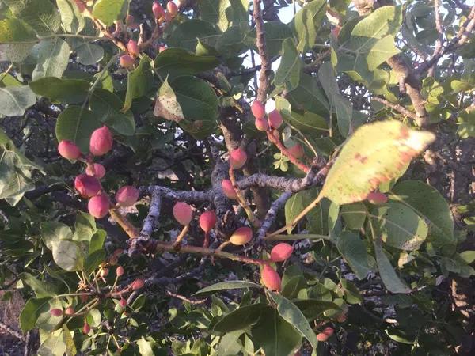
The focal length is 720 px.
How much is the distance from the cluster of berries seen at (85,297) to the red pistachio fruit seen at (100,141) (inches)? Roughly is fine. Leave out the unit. 6
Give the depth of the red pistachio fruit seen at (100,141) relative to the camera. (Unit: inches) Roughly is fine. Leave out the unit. 15
